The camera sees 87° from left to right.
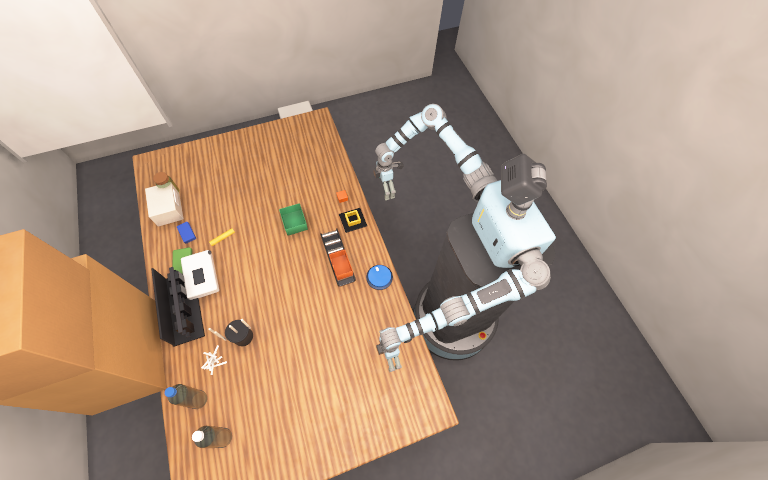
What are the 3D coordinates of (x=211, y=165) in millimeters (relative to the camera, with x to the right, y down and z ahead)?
(-966, -417, 2265)

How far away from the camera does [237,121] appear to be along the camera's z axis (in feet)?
11.007

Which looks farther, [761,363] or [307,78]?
[307,78]

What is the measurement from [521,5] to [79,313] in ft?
10.006

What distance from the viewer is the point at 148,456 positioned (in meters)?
2.255

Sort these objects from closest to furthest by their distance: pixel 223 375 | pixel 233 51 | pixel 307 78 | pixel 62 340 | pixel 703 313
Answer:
pixel 62 340
pixel 223 375
pixel 703 313
pixel 233 51
pixel 307 78

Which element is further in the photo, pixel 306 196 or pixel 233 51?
pixel 233 51

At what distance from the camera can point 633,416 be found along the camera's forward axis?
2414 mm

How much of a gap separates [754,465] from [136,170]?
3.077m

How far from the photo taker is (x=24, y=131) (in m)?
2.293

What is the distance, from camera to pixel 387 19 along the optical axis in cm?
304.1

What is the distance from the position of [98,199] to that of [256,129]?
1538 millimetres

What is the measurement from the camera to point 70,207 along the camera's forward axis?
2.874 metres

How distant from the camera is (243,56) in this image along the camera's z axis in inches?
113.51

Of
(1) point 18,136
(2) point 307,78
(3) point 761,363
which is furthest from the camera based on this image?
(2) point 307,78

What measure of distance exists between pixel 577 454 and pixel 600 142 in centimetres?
184.6

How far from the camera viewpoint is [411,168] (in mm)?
3207

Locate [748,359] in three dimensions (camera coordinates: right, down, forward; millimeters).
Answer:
(1803, 591, 2001)

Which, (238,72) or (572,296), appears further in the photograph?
(238,72)

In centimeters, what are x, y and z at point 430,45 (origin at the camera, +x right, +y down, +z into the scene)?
(39.0, -163.2, 339.5)

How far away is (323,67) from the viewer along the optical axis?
3.203 meters

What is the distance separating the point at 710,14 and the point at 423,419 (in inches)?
81.96

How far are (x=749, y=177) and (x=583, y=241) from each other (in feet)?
3.989
